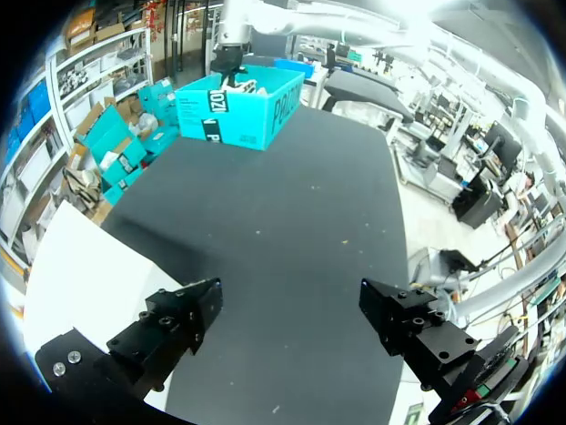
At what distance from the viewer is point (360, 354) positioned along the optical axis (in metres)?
0.226

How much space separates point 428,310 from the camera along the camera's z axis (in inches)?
2.26

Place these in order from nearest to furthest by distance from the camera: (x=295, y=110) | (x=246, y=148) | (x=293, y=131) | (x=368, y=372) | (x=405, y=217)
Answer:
1. (x=368, y=372)
2. (x=246, y=148)
3. (x=293, y=131)
4. (x=295, y=110)
5. (x=405, y=217)

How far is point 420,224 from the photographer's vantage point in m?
1.394

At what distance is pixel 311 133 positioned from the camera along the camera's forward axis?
58.7 centimetres

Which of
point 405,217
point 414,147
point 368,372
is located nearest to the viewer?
point 368,372

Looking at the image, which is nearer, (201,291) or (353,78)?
(201,291)

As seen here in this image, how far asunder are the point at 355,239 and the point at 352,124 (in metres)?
0.554

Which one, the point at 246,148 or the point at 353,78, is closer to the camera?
the point at 246,148

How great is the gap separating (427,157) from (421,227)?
106.5 cm

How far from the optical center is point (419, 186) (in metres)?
1.613

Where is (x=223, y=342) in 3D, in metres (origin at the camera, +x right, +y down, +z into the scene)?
(-0.089, 0.190, 0.225)

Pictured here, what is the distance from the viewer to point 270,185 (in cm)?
42.2

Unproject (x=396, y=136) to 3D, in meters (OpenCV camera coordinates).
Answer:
(1.630, -1.121, 2.283)

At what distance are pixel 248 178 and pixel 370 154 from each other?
405 millimetres

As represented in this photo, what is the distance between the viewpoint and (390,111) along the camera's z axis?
106.0 cm

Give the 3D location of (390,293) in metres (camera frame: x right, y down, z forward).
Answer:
(0.052, 0.039, 0.077)

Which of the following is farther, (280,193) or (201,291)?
(280,193)

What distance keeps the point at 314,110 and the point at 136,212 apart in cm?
73.0

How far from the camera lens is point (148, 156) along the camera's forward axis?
1314 mm

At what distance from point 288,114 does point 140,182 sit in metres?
0.499

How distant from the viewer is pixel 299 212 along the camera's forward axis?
1.262 ft

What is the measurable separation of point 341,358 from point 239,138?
532 mm
